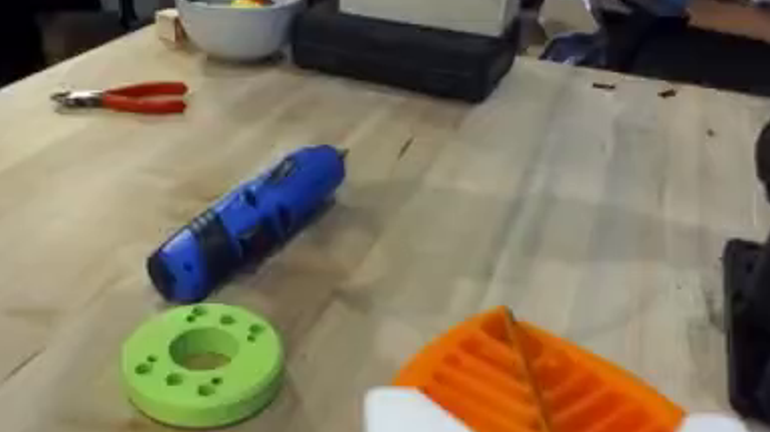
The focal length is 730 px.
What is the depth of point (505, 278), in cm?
51.8
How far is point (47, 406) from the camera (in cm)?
39.5
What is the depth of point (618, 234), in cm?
57.7
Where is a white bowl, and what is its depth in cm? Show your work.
Location: (240, 35)
Endpoints: (181, 17), (294, 17)
Apparent span = 294 - 181 = 113 px
Actual span ≈ 12.6 cm
Distance = focal length · actual span / apparent span = 730 · 12.6 / 113 = 81.4 cm
